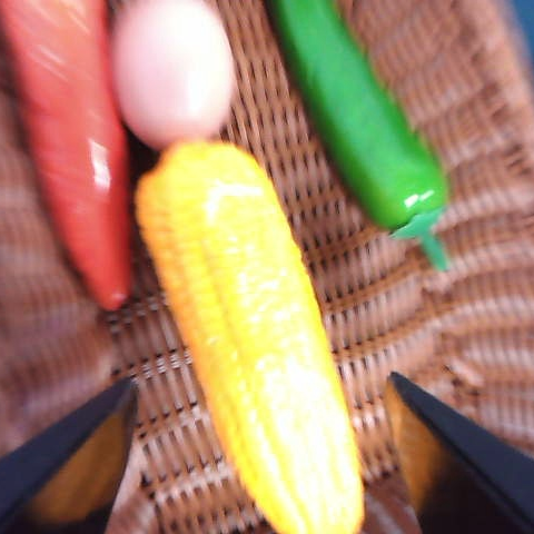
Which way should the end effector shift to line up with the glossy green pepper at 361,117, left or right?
right

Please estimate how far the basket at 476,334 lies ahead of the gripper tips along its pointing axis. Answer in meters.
0.074 meters

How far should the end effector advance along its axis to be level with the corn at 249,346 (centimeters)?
3.0 centimeters

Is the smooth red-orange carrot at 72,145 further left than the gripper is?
yes

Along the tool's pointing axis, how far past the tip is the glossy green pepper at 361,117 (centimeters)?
9.3 centimeters

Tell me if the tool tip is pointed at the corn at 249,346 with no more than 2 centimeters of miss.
yes

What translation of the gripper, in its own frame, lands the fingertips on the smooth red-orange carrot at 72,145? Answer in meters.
left 0.064 meters, up 0.050 meters, forward 0.068 meters

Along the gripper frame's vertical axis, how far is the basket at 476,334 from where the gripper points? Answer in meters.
down 0.024 meters

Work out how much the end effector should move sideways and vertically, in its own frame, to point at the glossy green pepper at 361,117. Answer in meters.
right 0.036 meters, up 0.057 meters

